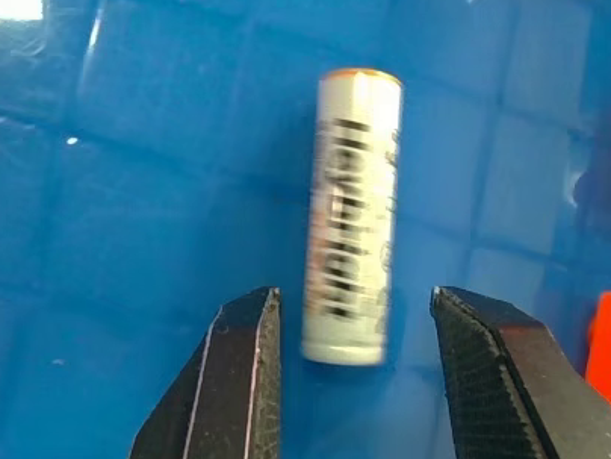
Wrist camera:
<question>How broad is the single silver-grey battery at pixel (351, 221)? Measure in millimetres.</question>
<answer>15 mm</answer>
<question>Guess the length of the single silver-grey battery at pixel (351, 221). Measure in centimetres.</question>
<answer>5.3 cm</answer>
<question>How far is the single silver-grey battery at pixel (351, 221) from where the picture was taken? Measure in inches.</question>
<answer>4.2 in</answer>
